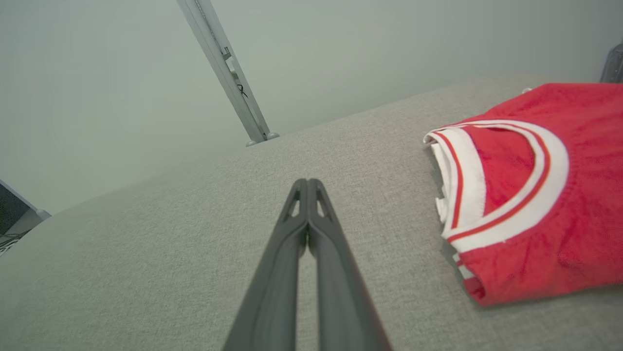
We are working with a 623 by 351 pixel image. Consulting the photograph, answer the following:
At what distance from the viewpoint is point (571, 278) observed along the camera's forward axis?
0.123 metres

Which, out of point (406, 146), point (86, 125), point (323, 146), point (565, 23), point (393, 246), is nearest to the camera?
point (393, 246)

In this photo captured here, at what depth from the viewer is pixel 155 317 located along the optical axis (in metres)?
0.202

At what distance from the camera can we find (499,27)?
22.30 inches

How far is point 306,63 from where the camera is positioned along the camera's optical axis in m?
0.630

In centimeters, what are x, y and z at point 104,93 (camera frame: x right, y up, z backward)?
(-56.8, 22.0, -64.5)

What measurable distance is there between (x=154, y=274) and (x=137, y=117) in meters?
0.623

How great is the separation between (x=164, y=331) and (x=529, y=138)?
0.314 meters

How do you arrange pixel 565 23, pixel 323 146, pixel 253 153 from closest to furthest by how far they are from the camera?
pixel 323 146 < pixel 253 153 < pixel 565 23

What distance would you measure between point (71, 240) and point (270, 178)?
1.149 ft

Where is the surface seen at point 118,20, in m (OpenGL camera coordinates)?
(-0.461, 0.366, -0.554)

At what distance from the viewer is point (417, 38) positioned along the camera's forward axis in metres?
0.589

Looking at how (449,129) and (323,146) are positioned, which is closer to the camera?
(449,129)

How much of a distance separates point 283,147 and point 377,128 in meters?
0.148

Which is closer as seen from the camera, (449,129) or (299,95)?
(449,129)

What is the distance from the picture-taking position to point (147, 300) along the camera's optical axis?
8.61 inches

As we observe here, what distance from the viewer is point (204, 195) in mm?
334

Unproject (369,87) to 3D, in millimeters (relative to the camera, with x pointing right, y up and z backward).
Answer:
(165, 234, -661)

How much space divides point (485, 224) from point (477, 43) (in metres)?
0.651

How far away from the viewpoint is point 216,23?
57.5 centimetres

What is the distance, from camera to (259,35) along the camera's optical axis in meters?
0.594

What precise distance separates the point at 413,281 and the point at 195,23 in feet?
2.247

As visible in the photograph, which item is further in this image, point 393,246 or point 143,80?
point 143,80
